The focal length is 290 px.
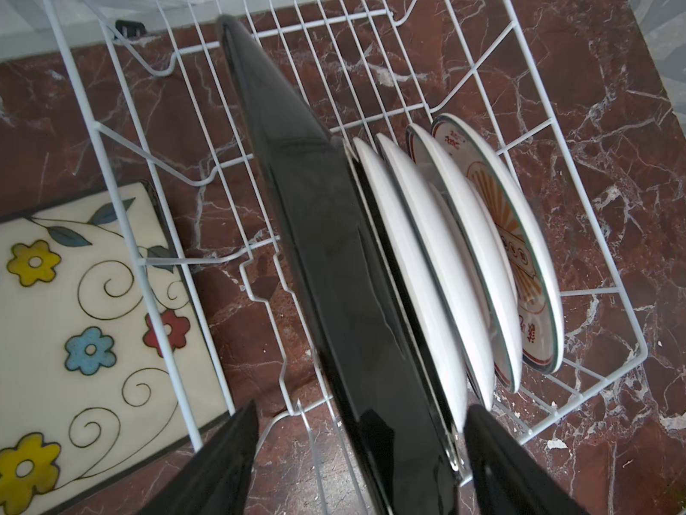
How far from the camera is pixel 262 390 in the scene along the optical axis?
0.29 m

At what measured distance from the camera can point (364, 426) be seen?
82 mm

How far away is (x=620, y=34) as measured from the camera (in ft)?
1.34

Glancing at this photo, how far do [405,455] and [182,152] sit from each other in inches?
12.50

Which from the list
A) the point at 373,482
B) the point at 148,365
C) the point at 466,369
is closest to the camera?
the point at 373,482

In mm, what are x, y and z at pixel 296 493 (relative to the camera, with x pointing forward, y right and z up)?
(280, -44, -211)

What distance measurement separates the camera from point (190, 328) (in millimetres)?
258

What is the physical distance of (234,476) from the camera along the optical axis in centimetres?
8.2

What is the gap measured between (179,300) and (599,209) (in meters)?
0.51

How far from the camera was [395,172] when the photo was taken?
0.14m

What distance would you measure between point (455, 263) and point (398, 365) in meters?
0.06

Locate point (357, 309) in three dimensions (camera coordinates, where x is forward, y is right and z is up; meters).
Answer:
(0.093, 0.005, -0.016)

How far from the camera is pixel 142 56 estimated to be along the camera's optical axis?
305mm

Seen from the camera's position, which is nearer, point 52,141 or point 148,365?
point 148,365

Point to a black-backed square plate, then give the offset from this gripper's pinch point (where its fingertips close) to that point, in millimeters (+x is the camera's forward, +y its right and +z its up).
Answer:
(329, 245), offset (-3, -9, 54)

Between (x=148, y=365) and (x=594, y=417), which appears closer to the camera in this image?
(x=148, y=365)

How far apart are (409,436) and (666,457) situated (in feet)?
1.65

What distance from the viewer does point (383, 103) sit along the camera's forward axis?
1.104 feet
